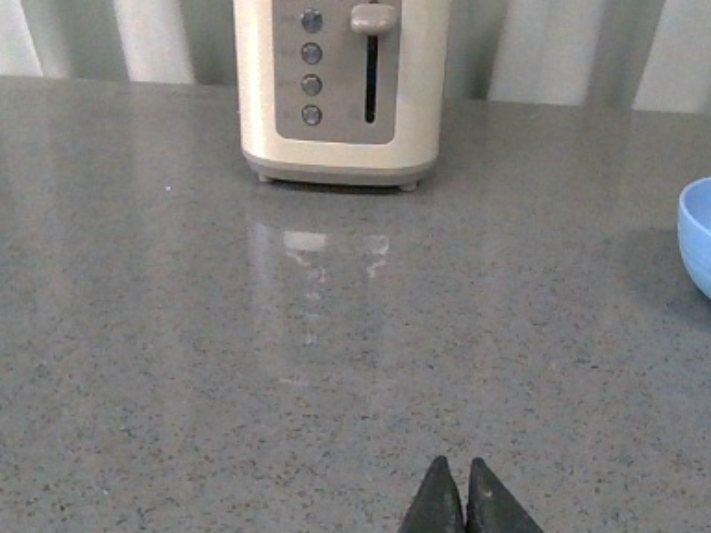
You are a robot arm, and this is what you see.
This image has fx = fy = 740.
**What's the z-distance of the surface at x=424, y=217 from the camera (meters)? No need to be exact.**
0.53

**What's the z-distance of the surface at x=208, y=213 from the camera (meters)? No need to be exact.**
0.53

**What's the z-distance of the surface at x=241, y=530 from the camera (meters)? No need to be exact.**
0.27

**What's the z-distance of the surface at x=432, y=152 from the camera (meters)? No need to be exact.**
0.55

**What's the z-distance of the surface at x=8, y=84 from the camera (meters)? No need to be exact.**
0.82

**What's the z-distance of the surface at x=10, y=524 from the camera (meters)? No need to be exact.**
0.27

